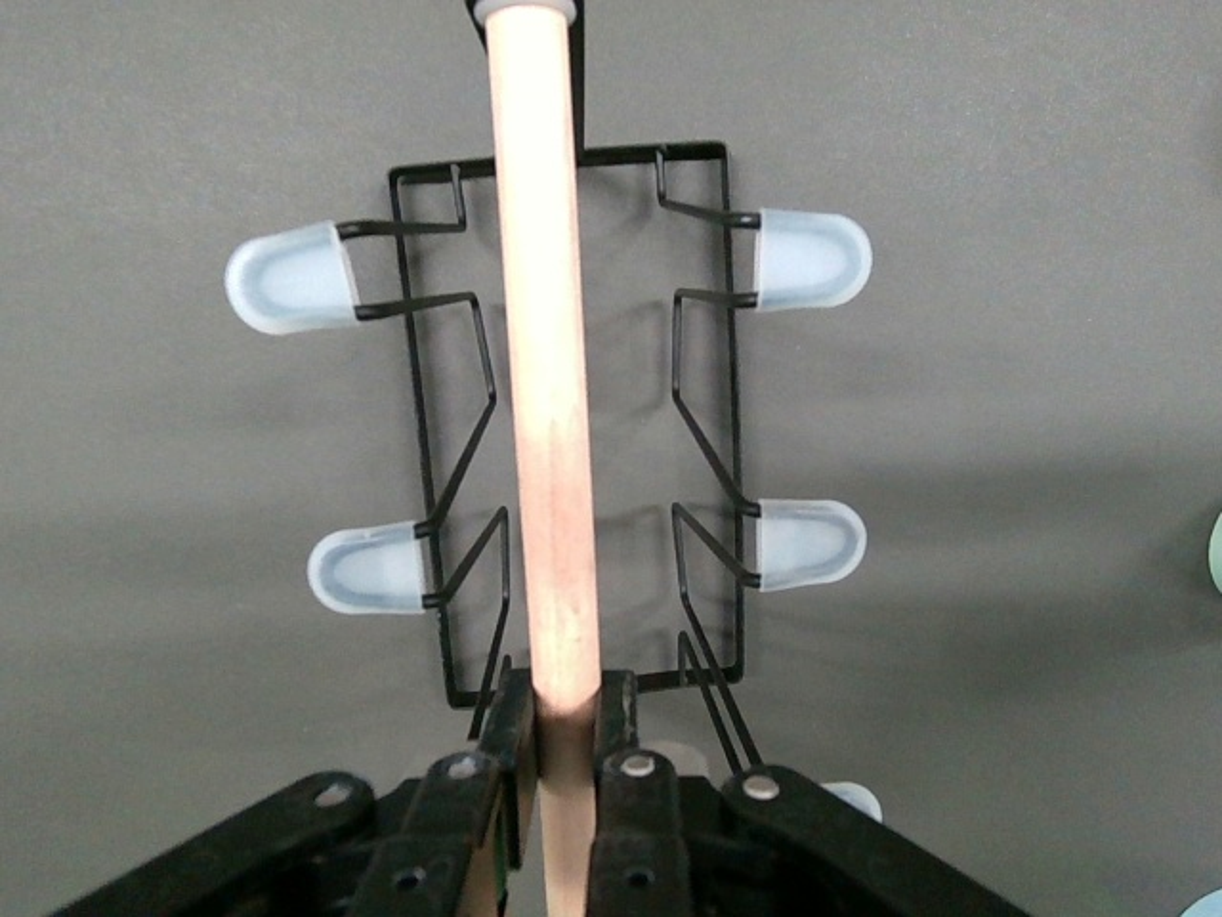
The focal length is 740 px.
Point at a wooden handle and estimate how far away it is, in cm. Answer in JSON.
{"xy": [527, 37], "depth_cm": 11.9}
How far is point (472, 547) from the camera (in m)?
0.320
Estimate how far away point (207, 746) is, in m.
0.338
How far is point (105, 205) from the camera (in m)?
0.288
